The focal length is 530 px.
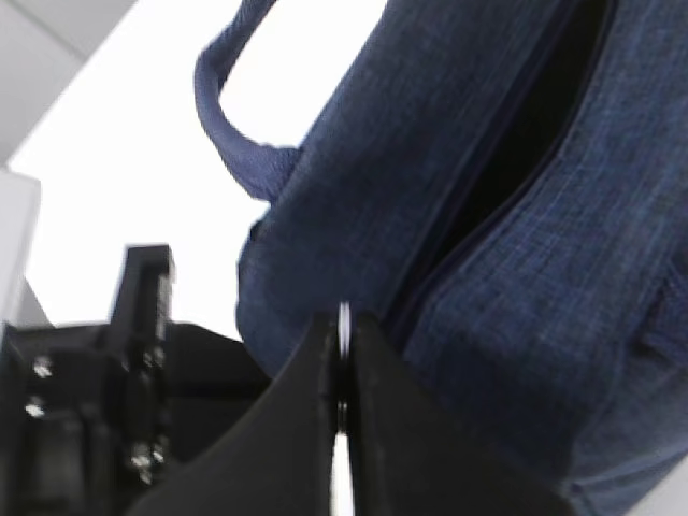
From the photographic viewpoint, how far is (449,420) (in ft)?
0.252

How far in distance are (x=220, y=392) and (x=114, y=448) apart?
0.040 metres

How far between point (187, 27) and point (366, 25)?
12.05 inches

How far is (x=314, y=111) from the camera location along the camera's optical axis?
50.6 centimetres

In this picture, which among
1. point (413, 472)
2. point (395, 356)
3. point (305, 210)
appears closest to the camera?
point (413, 472)

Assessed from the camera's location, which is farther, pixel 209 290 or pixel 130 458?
pixel 209 290

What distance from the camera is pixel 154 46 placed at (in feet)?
2.406

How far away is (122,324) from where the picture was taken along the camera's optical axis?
215mm

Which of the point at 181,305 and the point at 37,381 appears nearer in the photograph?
the point at 37,381

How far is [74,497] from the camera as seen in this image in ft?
0.571

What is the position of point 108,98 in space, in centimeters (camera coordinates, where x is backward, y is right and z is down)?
(-74.2, -33.3, -19.6)

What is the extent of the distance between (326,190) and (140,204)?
0.488 meters

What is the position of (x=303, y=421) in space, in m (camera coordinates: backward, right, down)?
(-0.076, -0.006, 0.026)

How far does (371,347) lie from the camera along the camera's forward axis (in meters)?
0.098

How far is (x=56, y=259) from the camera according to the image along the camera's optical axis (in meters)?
0.640

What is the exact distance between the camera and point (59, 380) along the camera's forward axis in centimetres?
18.5

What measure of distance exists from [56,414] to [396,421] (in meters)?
0.150
